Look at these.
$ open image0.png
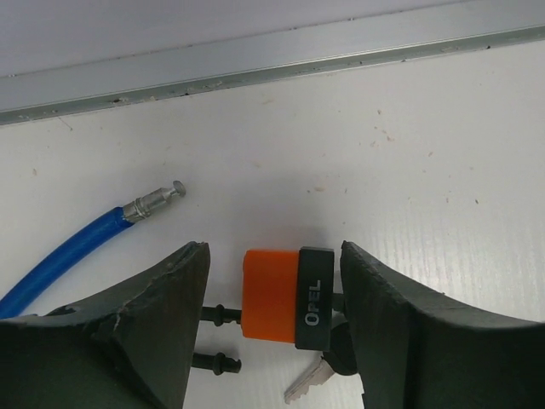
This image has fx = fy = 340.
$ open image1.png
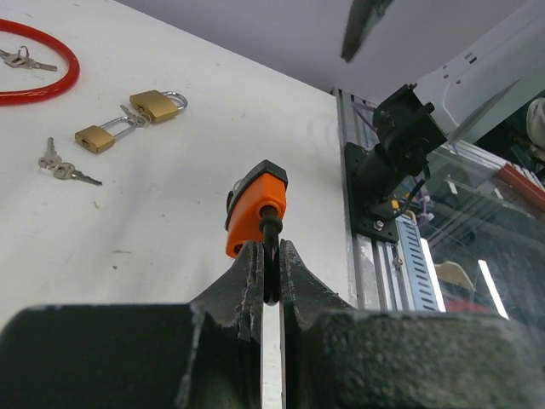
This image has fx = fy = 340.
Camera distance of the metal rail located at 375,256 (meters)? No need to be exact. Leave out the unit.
0.43
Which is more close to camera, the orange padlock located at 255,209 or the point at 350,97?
orange padlock located at 255,209
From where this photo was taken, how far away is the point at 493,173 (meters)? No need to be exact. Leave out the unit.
0.75
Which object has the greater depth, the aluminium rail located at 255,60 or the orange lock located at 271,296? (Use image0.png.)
aluminium rail
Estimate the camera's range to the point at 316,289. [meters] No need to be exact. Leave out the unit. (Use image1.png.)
0.09
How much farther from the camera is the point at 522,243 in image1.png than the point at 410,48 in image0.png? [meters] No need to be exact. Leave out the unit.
0.42
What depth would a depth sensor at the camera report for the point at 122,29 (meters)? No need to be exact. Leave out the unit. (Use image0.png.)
0.17
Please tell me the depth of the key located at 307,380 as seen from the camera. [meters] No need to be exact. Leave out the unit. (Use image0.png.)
0.17
